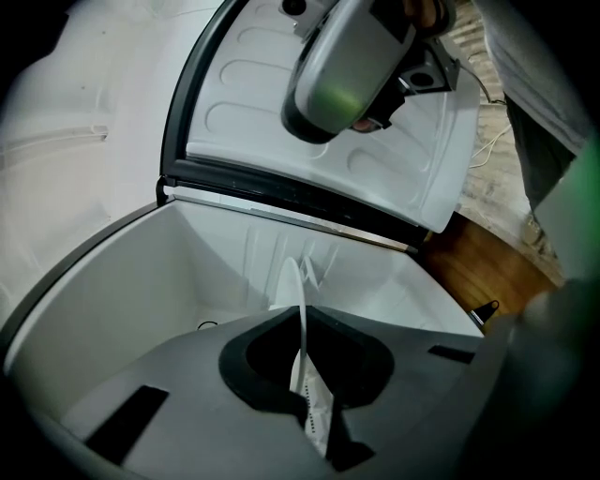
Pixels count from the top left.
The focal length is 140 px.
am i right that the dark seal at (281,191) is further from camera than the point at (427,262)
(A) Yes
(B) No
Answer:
(B) No
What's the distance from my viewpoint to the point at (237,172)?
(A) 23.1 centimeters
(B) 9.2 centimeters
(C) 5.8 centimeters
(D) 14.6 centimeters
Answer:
(D) 14.6 centimeters
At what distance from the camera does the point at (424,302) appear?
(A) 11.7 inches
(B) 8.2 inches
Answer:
(B) 8.2 inches
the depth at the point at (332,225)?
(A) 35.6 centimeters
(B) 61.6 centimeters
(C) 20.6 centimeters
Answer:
(C) 20.6 centimeters
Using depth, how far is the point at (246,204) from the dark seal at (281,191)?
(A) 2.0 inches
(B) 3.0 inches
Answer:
(A) 2.0 inches
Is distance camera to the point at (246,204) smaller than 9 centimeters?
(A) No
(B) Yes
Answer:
(A) No
